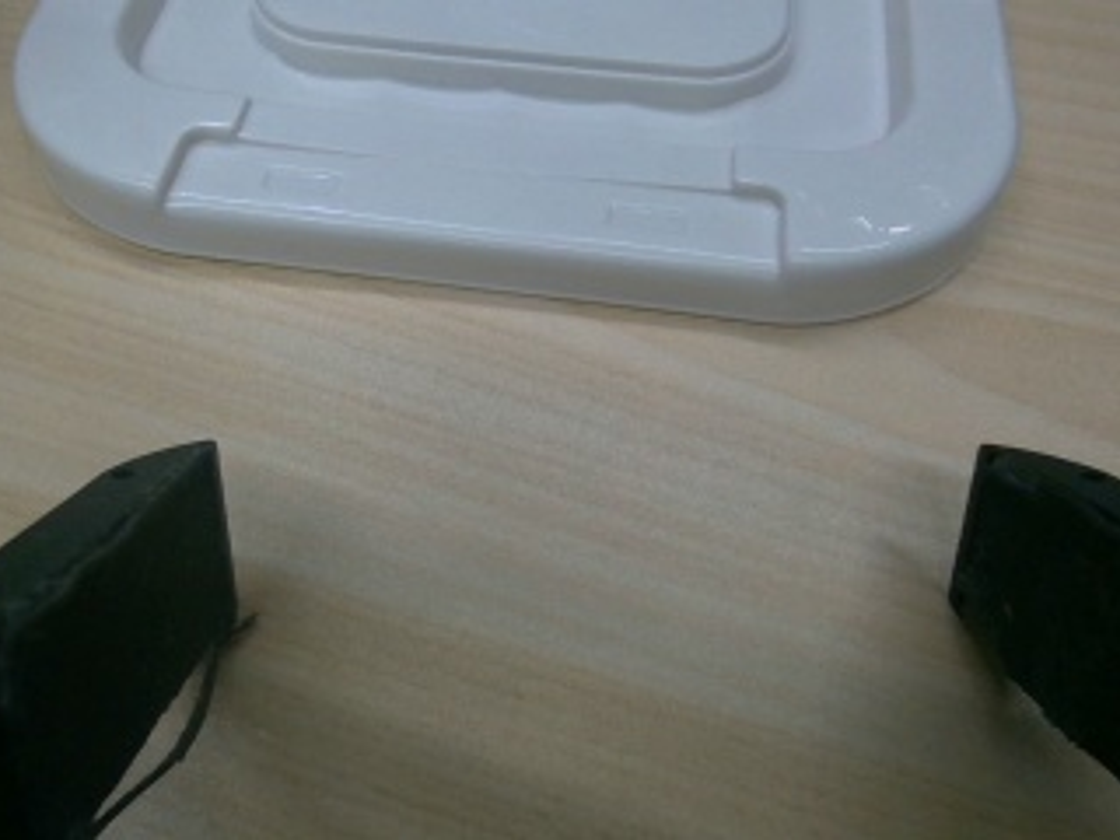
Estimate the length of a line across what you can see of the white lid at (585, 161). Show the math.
Real span ≈ 14.7 cm
Opposite edges: (50, 161), (1009, 161)
Span in the image = 1009 - 50 = 959 px
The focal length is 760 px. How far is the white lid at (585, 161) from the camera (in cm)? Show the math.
Distance = focal length · real span / span in the image = 760 · 14.7 / 959 = 11.6 cm
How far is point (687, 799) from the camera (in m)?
0.09
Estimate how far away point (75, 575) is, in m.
0.06
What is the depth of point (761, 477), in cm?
10.6
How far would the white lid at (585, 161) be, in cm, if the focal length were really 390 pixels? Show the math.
Distance = focal length · real span / span in the image = 390 · 14.7 / 959 = 6.0 cm
